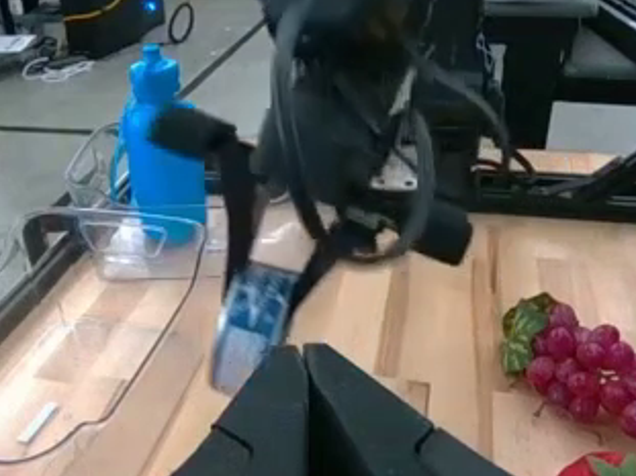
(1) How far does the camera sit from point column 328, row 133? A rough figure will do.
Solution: about 12 inches
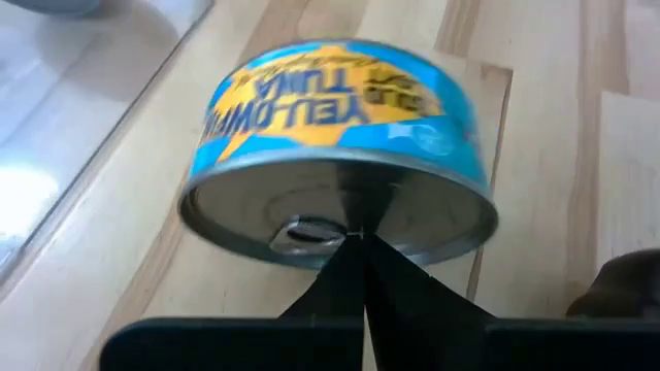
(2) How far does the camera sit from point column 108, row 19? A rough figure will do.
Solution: about 8 inches
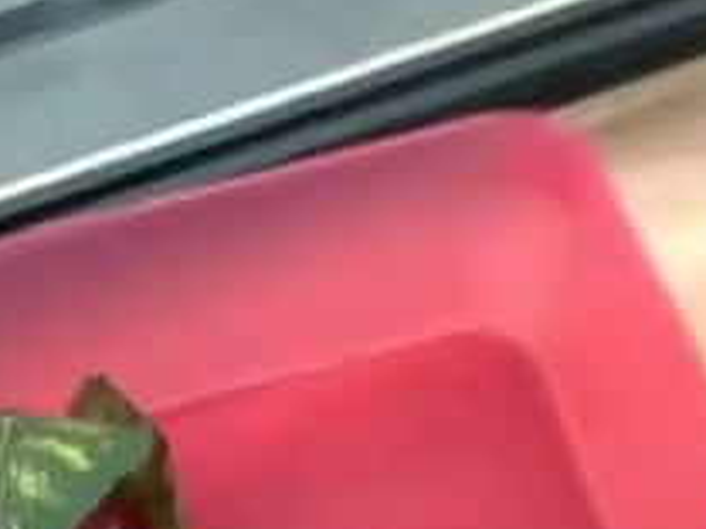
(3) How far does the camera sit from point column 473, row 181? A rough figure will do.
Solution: about 10 inches
